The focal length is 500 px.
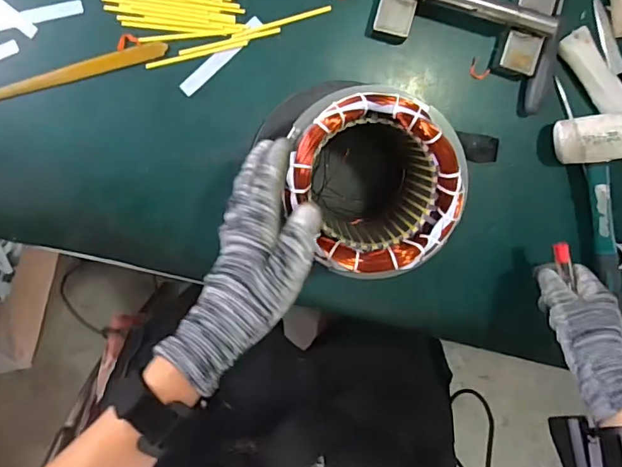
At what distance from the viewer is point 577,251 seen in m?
0.569

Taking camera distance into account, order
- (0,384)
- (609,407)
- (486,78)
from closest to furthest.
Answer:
(609,407) < (486,78) < (0,384)

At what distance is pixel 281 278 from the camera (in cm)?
34.5

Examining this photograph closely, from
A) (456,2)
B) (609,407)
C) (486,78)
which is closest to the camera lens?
(609,407)

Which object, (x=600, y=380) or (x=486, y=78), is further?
(x=486, y=78)

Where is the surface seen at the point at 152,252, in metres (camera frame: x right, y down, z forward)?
(-0.173, 0.019, 0.557)

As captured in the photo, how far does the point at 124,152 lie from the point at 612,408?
1.669 ft

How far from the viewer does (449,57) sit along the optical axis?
0.528 metres

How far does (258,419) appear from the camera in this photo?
1.363 feet

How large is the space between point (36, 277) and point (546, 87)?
2.889 feet

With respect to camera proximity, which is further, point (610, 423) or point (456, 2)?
point (456, 2)

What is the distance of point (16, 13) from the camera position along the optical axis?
1.661ft

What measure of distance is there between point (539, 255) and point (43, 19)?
595 mm

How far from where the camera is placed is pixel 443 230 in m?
0.391

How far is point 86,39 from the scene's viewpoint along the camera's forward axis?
0.514 m

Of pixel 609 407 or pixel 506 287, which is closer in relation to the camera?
pixel 609 407

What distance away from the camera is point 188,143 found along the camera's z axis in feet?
1.773

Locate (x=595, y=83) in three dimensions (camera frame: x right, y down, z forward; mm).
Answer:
(298, -159, 516)

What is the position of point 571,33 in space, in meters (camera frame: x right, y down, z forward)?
(0.275, -0.211, 0.512)

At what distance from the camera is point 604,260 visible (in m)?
0.551

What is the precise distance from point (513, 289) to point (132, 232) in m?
0.427

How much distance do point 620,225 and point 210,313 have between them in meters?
0.471

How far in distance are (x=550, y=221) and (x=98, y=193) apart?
19.70 inches
